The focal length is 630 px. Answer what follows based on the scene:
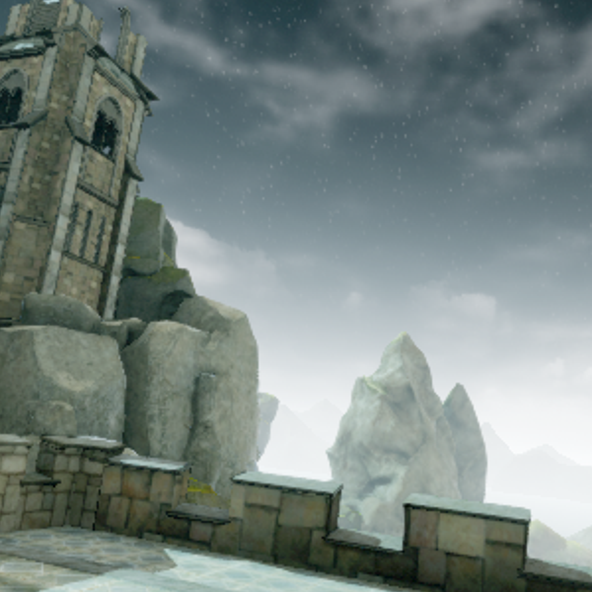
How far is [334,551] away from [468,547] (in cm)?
264

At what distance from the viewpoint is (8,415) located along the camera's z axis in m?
24.7

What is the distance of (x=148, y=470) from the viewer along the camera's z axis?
14.5 metres

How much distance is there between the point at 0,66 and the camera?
32.3 meters

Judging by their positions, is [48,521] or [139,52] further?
[139,52]

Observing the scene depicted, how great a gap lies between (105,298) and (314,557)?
22.7m

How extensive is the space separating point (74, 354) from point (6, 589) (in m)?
18.3

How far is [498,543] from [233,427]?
71.1 feet

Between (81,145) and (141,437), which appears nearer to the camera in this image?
(141,437)

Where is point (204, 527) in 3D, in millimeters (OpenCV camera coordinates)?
(-1923, 4987, 13631)

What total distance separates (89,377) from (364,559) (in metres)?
16.9

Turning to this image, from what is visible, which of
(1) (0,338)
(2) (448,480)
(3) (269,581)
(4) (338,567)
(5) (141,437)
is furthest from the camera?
(2) (448,480)

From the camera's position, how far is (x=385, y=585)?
11849 millimetres

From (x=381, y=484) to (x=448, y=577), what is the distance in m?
63.8

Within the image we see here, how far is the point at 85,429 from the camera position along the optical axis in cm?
2530

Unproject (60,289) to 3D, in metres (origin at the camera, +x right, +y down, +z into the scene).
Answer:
(-10.91, -0.27, 30.26)

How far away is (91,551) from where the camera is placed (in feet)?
40.6

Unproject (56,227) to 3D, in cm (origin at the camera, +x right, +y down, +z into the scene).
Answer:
(-1071, -302, 2923)

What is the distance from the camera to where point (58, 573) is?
996 cm

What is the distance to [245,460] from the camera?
32338 millimetres

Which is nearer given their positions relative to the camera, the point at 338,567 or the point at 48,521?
the point at 338,567

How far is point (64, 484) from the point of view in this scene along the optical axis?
14.8 m

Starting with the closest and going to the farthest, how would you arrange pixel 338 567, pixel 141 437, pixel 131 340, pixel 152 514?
1. pixel 338 567
2. pixel 152 514
3. pixel 141 437
4. pixel 131 340
